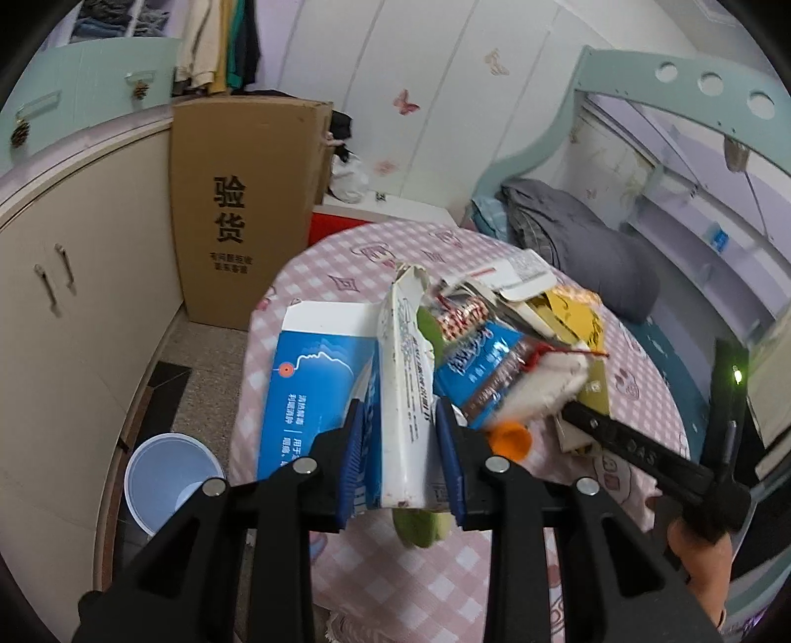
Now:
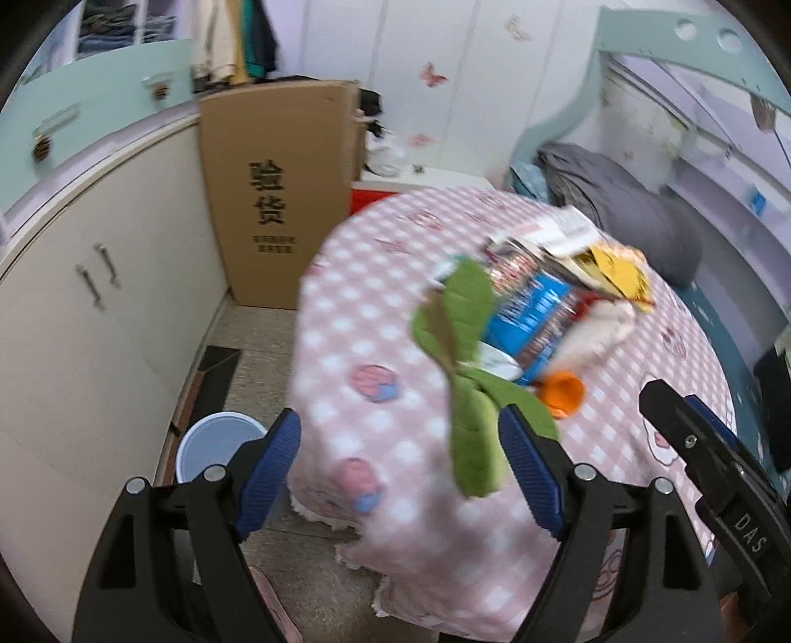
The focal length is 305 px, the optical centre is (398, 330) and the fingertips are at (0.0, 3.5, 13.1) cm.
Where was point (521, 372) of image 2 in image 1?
[466, 422]
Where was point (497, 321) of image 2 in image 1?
[445, 370]
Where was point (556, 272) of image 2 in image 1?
[509, 318]
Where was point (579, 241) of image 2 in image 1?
[534, 285]
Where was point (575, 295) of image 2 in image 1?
[526, 343]
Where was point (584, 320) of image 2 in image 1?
[535, 370]
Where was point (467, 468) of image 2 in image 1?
[410, 520]
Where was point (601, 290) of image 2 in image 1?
[554, 340]
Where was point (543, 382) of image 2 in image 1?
[489, 432]
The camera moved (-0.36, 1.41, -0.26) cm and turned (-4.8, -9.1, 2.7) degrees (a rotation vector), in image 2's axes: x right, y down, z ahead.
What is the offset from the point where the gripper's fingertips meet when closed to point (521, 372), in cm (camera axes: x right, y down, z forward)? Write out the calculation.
Match in image 1: (466, 422)
Lens distortion: too large to triangulate
Depth by eye: about 18.6 cm
Right of the camera: about 8.0 cm
Down from the camera: about 2.7 cm
From the fingertips = (right, down, depth) - fingertips = (8.0, 2.7, 18.6) - (0.0, 3.5, 13.1) = (8.0, -0.8, 5.5) cm
Would the fingertips close on that exact spot? no
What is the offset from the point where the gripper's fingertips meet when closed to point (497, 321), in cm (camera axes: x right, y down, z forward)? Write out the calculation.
Match in image 1: (445, 370)
Lens distortion: small
With the camera's turn undone = (445, 370) rotated by (4.8, 9.1, -2.7) degrees = (497, 342)
Disparity in y = 342 - 321 = 21 px
Pixels from centre = 342 - 330 = 12 px
Depth = (focal length * move down - pixels from centre * move ahead) / disparity = (305 * 1.41 - 12 * (-0.26)) / 21 = (430.05 - (-3.12)) / 21 = 433.17 / 21 = 20.6 cm
Right of the camera: about 7.0 cm
Down from the camera: about -0.6 cm
From the fingertips = (right, down, depth) - fingertips = (7.0, -0.6, 20.6) - (0.0, 3.5, 13.1) = (7.0, -4.1, 7.5) cm
Would the fingertips close on that exact spot? no
